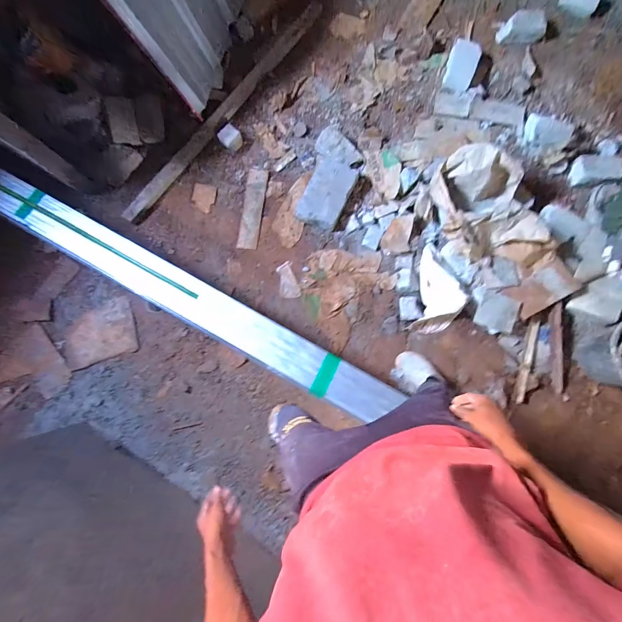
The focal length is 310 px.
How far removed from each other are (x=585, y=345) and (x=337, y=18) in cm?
196.7

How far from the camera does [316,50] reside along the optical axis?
1541 millimetres

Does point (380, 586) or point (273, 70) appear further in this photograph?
point (273, 70)

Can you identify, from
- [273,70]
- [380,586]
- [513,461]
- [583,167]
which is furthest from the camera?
[273,70]

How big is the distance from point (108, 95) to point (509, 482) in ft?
6.61

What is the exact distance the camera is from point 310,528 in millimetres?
382

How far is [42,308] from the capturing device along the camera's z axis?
1.56 metres

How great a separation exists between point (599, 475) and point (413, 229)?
1301mm

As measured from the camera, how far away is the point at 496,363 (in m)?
1.31

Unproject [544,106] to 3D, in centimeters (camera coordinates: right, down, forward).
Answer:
(113.3, -99.5, 148.4)

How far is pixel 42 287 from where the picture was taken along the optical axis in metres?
1.53

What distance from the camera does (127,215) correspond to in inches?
56.20

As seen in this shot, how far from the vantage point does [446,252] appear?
1.33 m

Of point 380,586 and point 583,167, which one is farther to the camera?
point 583,167

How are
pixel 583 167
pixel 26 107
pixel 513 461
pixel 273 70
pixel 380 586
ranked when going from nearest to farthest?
pixel 380 586
pixel 513 461
pixel 26 107
pixel 583 167
pixel 273 70

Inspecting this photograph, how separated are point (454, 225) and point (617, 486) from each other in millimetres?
1256

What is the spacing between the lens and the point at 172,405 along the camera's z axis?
4.440 feet

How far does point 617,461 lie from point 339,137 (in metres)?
1.83

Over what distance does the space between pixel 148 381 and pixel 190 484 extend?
46.5 centimetres

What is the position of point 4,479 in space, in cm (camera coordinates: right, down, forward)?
(-84.8, 46.7, 84.6)

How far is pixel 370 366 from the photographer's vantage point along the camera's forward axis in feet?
4.52

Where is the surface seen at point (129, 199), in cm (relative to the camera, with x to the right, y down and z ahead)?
(-86.0, -53.1, 145.1)
